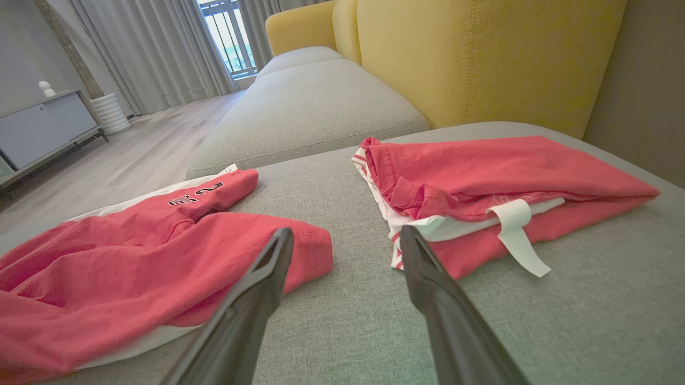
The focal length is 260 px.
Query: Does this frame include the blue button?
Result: no
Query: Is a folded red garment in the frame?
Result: yes
